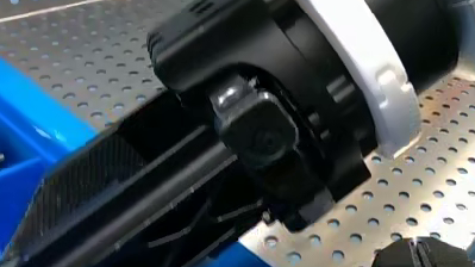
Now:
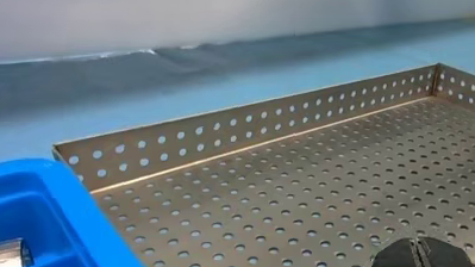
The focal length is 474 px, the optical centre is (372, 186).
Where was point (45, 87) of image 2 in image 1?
out of view
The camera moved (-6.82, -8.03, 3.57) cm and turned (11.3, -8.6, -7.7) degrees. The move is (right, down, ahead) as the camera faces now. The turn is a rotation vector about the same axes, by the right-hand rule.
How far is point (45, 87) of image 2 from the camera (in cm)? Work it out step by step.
Match in image 1: out of view, so can't triangulate
Estimated depth ~ 47.9 cm
